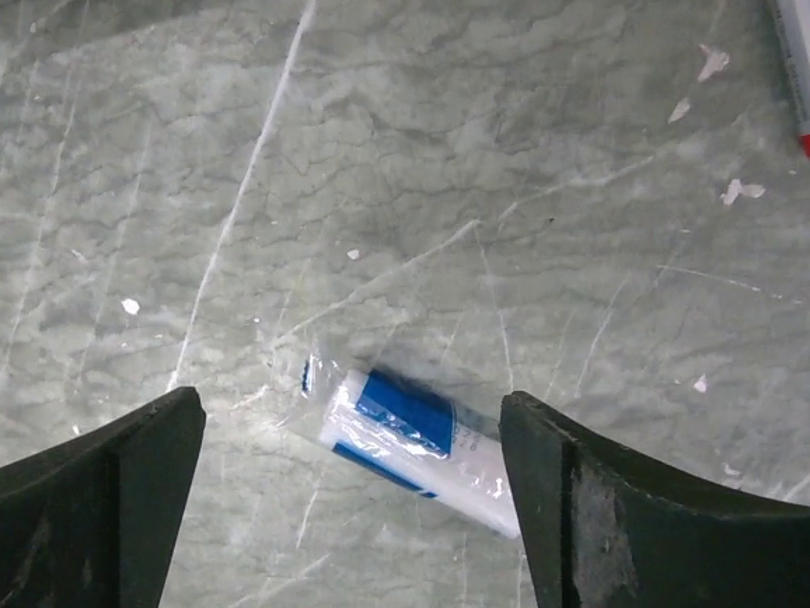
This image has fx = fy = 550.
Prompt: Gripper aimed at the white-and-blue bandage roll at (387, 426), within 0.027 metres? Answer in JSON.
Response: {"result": false}

